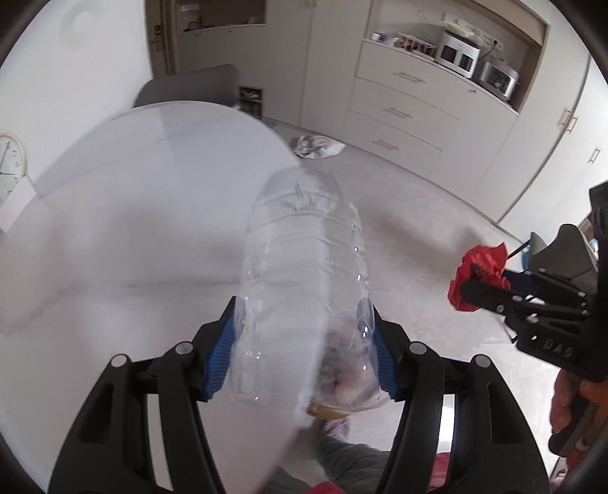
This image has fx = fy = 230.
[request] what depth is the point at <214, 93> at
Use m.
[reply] 0.665 m
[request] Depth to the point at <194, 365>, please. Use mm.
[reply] 69 mm
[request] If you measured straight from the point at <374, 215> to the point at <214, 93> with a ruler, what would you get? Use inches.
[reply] 45.0 in
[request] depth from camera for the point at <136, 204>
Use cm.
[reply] 35.5 cm
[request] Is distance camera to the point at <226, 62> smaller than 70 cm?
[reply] no
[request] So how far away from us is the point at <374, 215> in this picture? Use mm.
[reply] 1423 mm
